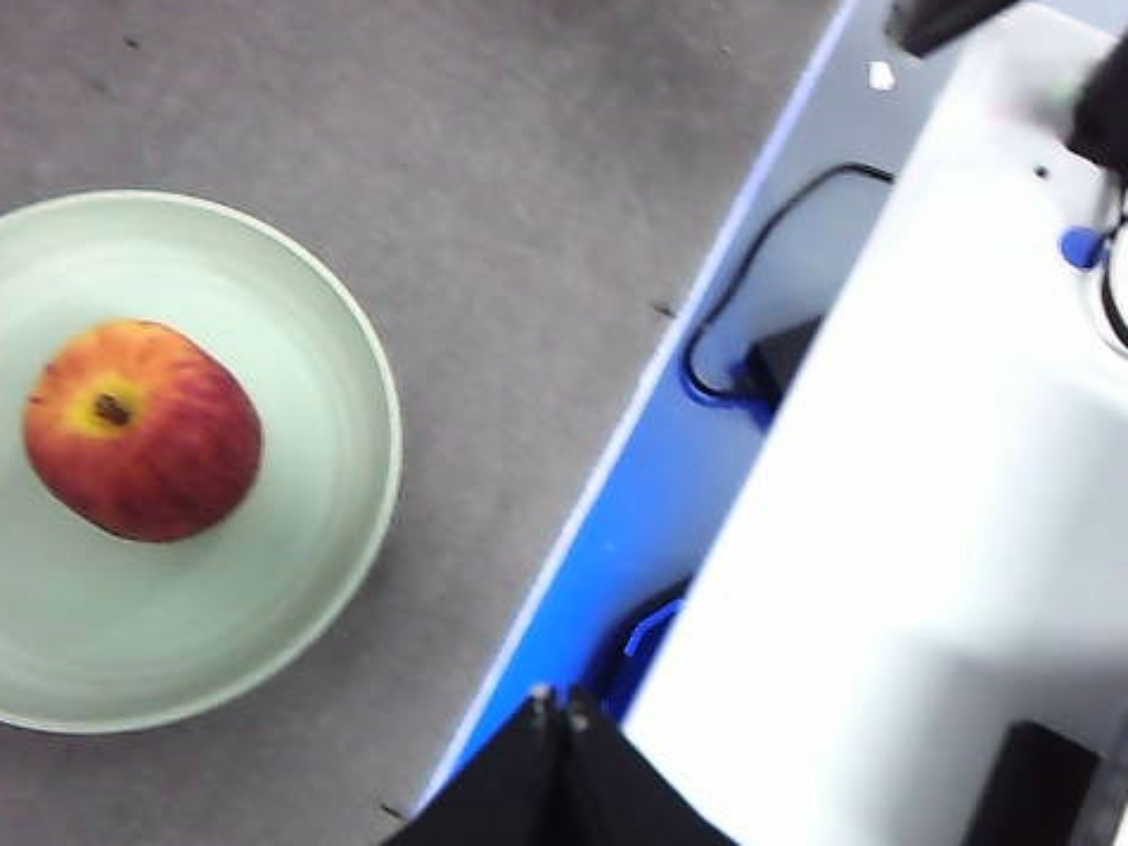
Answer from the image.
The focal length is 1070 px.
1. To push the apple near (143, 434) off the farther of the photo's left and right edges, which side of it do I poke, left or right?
left
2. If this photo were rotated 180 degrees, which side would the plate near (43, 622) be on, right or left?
right
